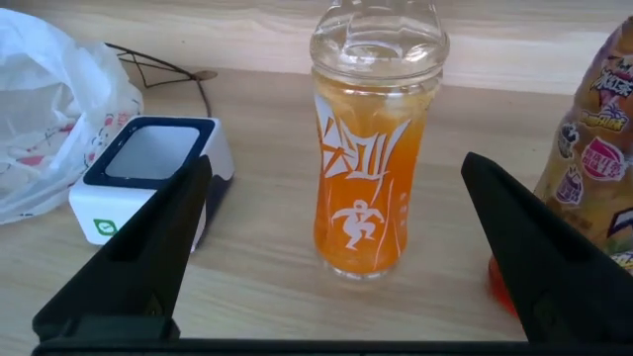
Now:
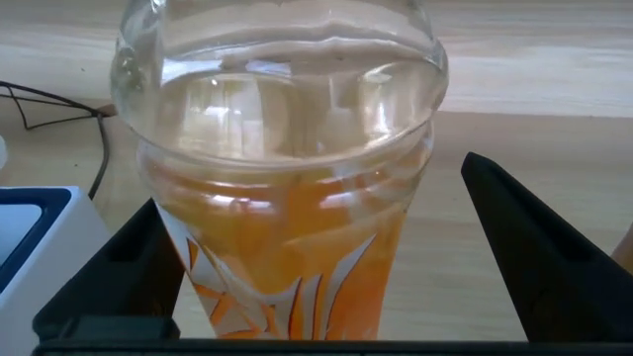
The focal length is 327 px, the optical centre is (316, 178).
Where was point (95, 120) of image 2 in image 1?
[194, 82]
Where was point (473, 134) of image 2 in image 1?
[506, 105]
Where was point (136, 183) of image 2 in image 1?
[234, 128]
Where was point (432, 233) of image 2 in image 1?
[457, 174]
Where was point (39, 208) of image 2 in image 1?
[197, 130]
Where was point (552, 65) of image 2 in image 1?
[588, 45]
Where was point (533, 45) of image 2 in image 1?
[570, 27]
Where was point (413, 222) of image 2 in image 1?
[444, 165]
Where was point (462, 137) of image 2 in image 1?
[495, 107]
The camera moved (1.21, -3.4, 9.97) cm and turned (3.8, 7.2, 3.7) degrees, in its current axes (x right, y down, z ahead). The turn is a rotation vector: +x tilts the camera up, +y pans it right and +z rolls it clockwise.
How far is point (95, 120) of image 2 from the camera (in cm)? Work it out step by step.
In image 1: (194, 82)
Lens distortion: small
Without the rotation = (194, 82) rotated by (-3.8, -7.2, -3.7) degrees = (142, 110)
Shift in x = 142 - 95 = 47 px
Pixels from centre = 142 - 316 = -174 px
Depth = (focal length * move right - pixels from centre * move ahead) / shift = (327 * 1.21 - (-174) * 9.97) / 47 = (395.67 - (-1734.78)) / 47 = 2130.45 / 47 = 45.3 cm
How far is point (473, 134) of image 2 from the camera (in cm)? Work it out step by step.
In image 1: (506, 105)
Lens distortion: small
Without the rotation = (506, 105) rotated by (-3.8, -7.2, -3.7) degrees = (449, 121)
Shift in x = 449 - 473 = -24 px
Pixels from centre = 449 - 316 = 133 px
Depth = (focal length * move right - pixels from centre * move ahead) / shift = (327 * 1.21 - 133 * 9.97) / (-24) = (395.67 - 1326.01) / (-24) = -930.34 / (-24) = 38.8 cm
